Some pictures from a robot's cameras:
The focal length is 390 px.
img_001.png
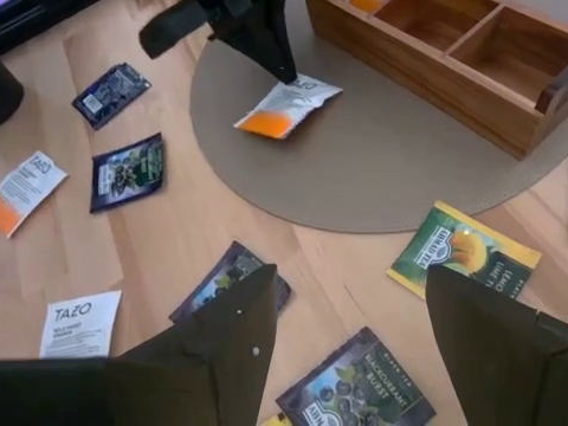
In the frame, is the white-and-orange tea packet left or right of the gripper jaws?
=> left
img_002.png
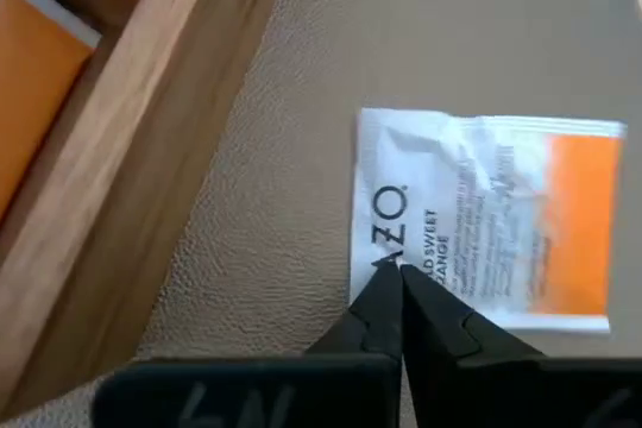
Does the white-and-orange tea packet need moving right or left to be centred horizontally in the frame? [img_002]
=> left
